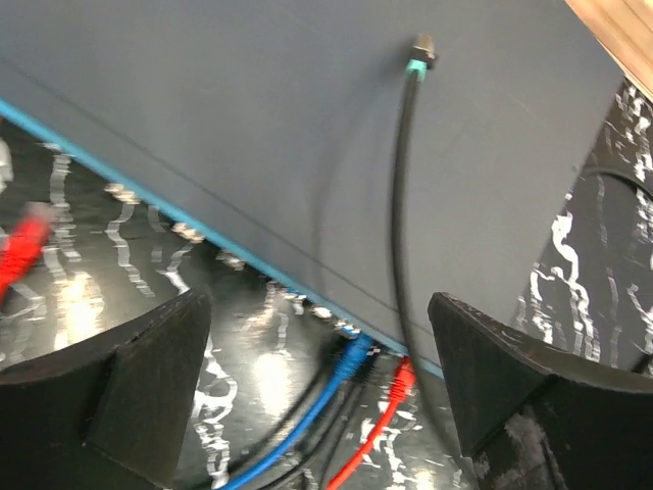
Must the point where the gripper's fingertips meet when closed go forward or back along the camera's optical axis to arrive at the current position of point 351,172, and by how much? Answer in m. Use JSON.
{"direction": "forward", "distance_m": 0.088}

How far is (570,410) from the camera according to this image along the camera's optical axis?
67mm

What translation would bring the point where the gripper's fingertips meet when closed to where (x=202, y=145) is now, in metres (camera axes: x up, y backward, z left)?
(0.073, -0.057, 0.063)

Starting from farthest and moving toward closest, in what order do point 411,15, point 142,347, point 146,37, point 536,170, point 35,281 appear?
point 536,170 > point 411,15 > point 35,281 > point 146,37 > point 142,347

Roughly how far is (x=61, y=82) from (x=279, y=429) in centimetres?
23.7

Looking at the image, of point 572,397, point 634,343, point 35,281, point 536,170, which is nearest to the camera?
point 572,397

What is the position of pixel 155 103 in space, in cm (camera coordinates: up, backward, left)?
(7.3, -19.8, 8.6)

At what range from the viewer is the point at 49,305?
220mm

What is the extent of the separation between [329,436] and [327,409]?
0.065 feet

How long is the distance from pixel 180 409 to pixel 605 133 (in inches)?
17.24

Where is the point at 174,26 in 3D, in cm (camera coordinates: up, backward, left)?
(11.3, -20.0, 7.8)

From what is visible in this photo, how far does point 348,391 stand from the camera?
0.288 m

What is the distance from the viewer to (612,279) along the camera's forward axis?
1.276ft

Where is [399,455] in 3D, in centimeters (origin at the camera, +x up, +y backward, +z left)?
(-16.0, -30.5, -5.5)

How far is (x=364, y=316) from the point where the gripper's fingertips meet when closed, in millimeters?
99

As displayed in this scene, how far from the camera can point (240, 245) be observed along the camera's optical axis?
0.215m

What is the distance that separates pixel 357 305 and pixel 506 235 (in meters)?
0.125

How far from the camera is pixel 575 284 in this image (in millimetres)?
370

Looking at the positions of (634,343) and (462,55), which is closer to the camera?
(462,55)

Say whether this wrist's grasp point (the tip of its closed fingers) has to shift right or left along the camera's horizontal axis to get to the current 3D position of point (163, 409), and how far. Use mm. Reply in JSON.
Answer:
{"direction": "left", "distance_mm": 42}

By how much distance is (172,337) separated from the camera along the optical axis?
11.0 cm

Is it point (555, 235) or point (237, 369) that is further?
point (555, 235)

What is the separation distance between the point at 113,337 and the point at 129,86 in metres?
0.150

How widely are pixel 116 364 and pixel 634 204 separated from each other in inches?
18.86

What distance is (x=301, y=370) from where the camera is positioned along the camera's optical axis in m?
0.275

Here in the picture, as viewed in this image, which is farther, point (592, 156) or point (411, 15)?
point (592, 156)

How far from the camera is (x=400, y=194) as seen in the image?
9.71 inches
